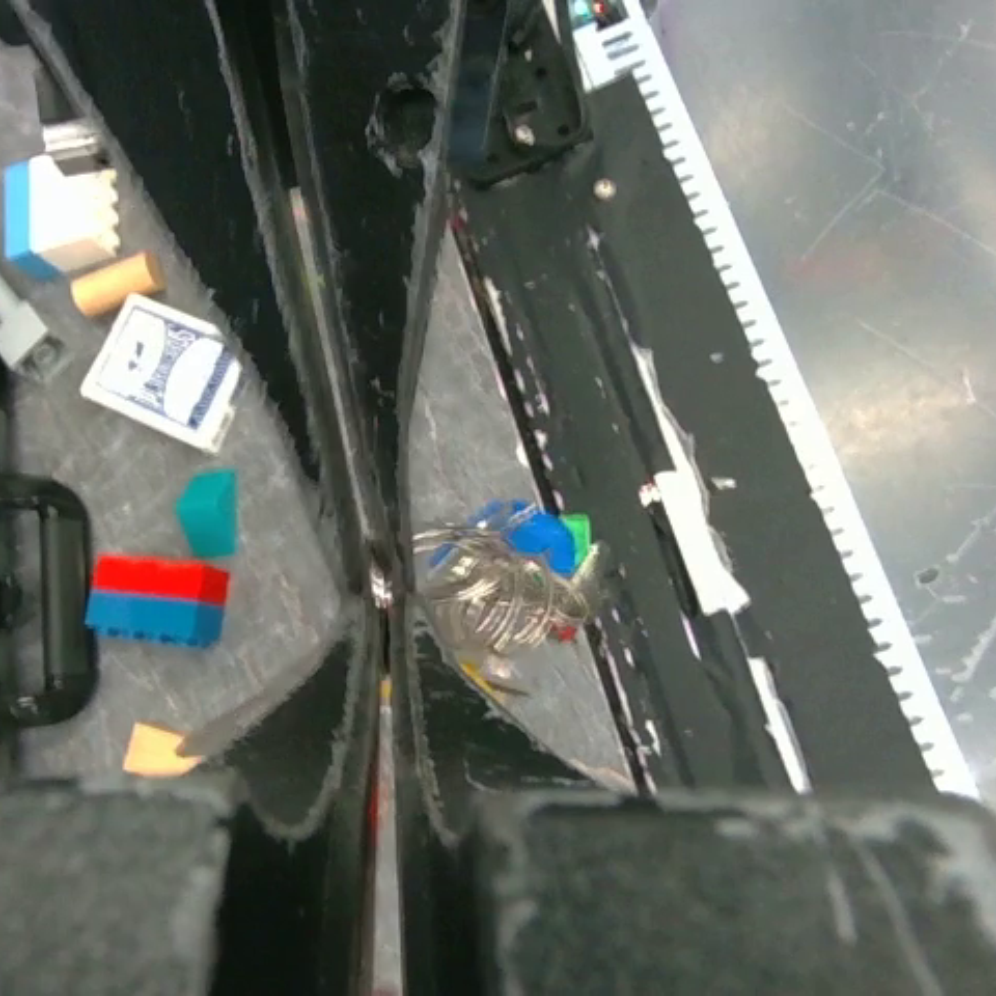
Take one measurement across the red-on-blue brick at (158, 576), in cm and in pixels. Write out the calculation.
True size ≈ 7.0 cm
Endpoints: (94, 569), (226, 585)
Size in the image = sqrt((226 - 94)^2 + (585 - 569)^2) = 133 px
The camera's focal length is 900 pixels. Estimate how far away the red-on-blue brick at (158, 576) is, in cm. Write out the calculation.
Depth = focal length * true size / size in the image = 900 * 7.0 / 133 = 47.4 cm
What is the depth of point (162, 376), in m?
0.500
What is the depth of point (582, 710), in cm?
42.0
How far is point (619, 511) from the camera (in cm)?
43.4
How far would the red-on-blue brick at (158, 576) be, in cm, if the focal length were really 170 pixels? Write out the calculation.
Depth = focal length * true size / size in the image = 170 * 7.0 / 133 = 8.9 cm
